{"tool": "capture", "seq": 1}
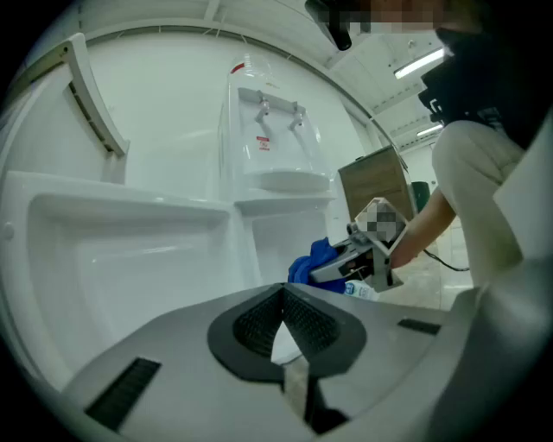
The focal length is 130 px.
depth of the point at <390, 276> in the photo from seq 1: 0.183 m
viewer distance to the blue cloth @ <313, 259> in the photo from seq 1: 0.242 m
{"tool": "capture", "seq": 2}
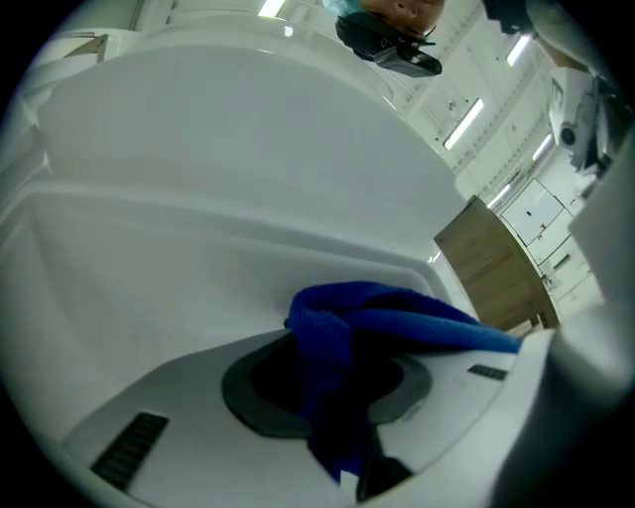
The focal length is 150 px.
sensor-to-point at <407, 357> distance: 0.054 m
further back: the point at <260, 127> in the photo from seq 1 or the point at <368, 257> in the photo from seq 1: the point at <260, 127> in the photo from seq 1
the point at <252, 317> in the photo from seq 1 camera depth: 0.068 m
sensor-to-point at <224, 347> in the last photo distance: 0.062 m
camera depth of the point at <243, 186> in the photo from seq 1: 0.246 m
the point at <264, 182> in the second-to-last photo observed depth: 0.257 m
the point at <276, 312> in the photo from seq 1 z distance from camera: 0.090 m
